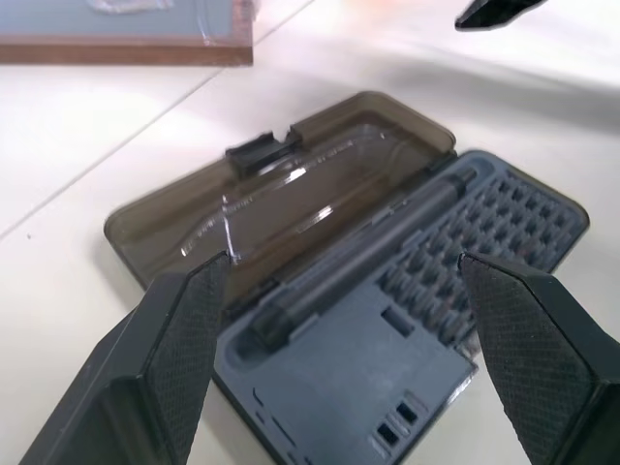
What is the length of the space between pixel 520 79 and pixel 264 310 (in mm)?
314

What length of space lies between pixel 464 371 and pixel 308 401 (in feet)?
0.206

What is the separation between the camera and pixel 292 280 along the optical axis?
0.573ft

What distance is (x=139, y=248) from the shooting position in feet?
0.614

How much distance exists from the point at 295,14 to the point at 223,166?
246 millimetres

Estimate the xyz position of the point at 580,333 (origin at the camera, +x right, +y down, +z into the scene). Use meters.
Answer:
(0.046, 0.017, 0.064)

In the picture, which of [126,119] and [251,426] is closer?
[251,426]

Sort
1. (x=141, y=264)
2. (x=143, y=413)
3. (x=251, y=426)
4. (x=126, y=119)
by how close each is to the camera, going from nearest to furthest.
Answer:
(x=143, y=413) < (x=251, y=426) < (x=141, y=264) < (x=126, y=119)

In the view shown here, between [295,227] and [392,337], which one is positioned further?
[295,227]

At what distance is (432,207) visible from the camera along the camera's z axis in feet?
0.674

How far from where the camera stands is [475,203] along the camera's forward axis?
0.691ft

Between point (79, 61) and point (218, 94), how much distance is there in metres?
0.118

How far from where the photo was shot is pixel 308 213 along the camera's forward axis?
8.14 inches

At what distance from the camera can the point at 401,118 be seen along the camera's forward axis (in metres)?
0.273

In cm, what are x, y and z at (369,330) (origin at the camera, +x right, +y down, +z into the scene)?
(2.5, 4.1, 16.0)

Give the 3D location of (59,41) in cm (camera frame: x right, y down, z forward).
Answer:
(-19.6, -15.2, 29.9)

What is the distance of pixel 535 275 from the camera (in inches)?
3.08

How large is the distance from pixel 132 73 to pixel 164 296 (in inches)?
11.37

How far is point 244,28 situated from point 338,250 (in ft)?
0.802

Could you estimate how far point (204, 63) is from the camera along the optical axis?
0.312 m

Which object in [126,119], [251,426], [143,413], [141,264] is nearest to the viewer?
[143,413]

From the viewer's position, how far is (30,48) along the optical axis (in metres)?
0.295
